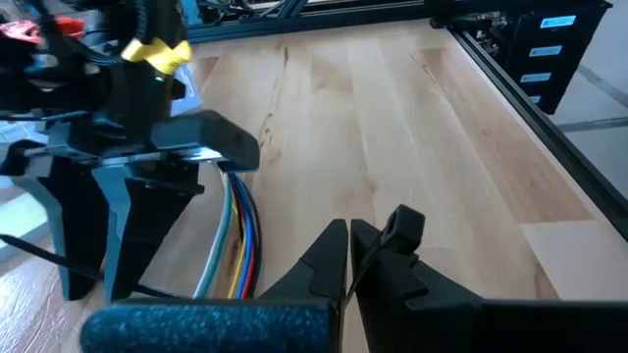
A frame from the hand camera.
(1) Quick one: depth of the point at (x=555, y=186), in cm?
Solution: 21.7 centimetres.
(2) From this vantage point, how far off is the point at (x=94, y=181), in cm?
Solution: 20.6 centimetres.
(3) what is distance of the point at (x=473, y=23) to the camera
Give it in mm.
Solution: 461 millimetres.
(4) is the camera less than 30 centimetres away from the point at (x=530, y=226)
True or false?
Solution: True.
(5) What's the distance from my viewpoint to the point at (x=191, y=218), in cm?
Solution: 23.2 centimetres.
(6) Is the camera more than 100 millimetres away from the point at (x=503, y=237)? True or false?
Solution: True.
